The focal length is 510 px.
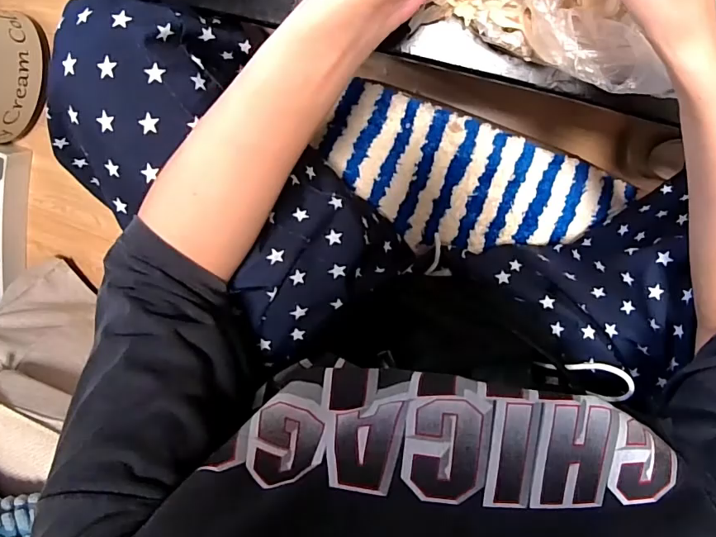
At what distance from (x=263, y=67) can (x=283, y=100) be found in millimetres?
19

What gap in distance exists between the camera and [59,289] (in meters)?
0.791

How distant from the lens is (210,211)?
0.273 meters

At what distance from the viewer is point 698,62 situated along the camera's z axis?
18.8 cm

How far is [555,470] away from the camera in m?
0.233

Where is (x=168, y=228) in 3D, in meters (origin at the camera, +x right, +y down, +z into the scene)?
(-0.109, -0.020, 0.275)

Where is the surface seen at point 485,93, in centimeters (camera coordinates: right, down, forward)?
(18.5, -25.9, 70.2)

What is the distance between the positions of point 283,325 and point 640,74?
0.315 metres

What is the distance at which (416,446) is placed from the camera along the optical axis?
23.7 centimetres

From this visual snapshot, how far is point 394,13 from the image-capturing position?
21.8 cm

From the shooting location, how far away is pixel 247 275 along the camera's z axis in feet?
1.161

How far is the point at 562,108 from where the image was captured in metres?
0.716

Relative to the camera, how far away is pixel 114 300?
0.923ft

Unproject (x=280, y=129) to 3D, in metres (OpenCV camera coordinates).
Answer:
(-0.040, -0.068, 0.248)
